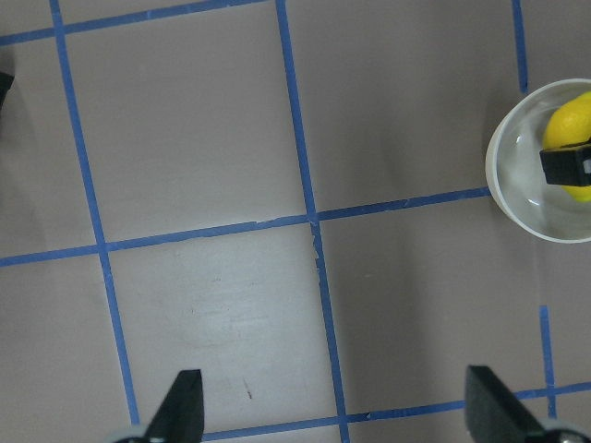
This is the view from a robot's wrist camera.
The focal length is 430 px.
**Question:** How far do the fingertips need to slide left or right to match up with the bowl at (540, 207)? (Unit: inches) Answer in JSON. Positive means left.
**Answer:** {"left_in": -9.9}

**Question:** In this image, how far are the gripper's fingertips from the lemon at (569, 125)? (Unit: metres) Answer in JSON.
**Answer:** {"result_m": 0.355}

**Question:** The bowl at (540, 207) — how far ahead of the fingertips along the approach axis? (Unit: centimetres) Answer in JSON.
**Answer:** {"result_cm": 31.6}

